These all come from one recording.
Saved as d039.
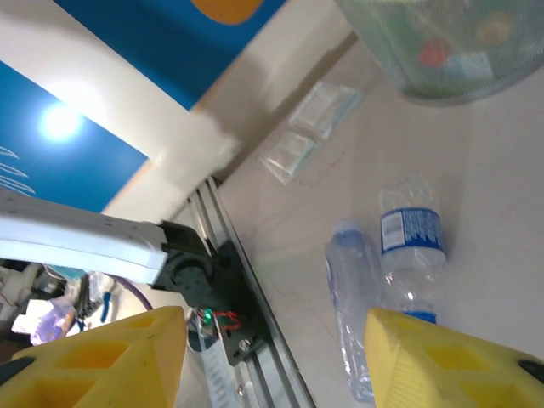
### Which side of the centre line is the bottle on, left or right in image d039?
Right.

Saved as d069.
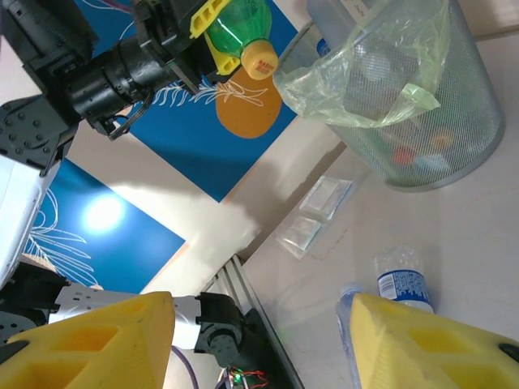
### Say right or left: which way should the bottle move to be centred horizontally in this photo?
Left.

